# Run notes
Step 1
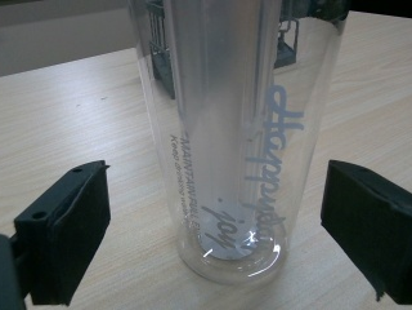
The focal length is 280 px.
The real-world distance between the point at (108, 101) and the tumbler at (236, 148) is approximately 291mm.
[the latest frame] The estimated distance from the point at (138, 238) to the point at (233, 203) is 91mm.
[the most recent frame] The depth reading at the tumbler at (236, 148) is 100mm.
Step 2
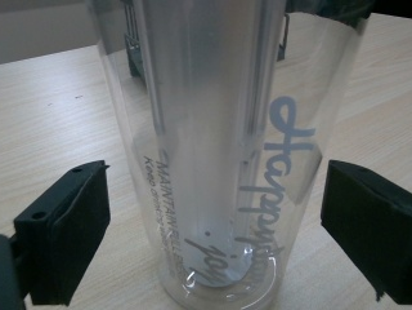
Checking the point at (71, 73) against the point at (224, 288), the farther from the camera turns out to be the point at (71, 73).
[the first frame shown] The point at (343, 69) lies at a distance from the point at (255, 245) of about 360mm.
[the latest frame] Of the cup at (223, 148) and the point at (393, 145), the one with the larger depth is the point at (393, 145).
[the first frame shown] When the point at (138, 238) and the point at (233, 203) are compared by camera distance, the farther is the point at (138, 238).
